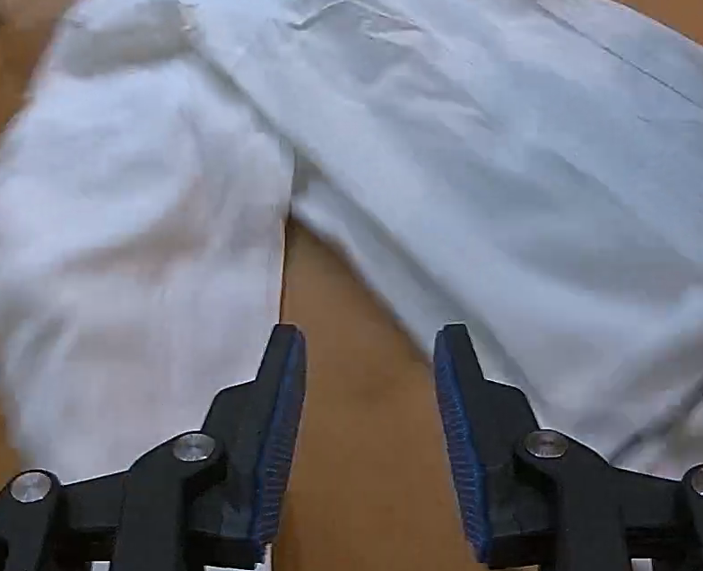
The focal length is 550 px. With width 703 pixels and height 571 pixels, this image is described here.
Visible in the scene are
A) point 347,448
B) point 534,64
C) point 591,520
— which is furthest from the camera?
point 534,64

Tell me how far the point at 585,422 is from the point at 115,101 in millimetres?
299

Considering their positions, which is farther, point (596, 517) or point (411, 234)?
point (411, 234)

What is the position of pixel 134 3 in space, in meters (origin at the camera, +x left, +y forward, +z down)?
(0.142, 0.300, -0.174)

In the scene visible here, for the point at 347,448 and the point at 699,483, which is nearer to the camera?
the point at 699,483

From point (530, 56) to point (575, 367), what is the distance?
172 mm

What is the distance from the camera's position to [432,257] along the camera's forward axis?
238mm

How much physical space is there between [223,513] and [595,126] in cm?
25.3

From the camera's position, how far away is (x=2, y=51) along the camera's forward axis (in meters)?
0.337

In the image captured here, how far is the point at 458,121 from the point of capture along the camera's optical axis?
10.39 inches

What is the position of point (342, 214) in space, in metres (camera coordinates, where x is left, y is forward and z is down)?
(0.004, 0.251, -0.032)

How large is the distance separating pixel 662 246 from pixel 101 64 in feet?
1.104

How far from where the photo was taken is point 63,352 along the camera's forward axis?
24.0 centimetres

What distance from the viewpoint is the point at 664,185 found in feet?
0.779

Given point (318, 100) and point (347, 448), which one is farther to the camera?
point (318, 100)

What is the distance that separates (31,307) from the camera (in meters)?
0.248

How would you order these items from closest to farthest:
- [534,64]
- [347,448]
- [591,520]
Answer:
[591,520], [347,448], [534,64]

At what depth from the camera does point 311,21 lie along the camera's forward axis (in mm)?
301

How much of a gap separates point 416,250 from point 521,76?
4.62 inches

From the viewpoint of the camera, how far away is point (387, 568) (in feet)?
0.636

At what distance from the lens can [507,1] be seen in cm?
29.3

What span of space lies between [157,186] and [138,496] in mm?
221

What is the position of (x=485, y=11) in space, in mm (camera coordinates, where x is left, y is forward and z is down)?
(-80, 292, -160)
